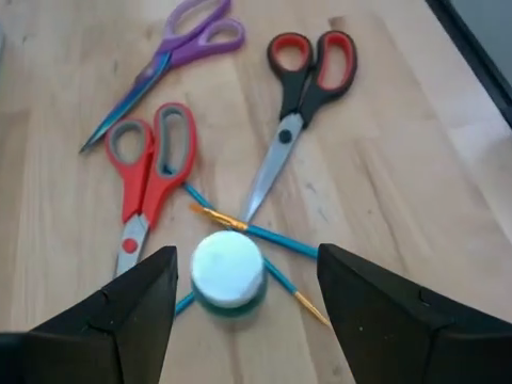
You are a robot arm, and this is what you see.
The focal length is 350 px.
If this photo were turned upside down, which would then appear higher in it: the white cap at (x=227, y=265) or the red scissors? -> The white cap
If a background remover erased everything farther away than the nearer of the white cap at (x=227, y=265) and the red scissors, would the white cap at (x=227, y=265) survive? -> Yes
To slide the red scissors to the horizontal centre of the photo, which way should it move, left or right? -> Right
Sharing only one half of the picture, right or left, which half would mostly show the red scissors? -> Left
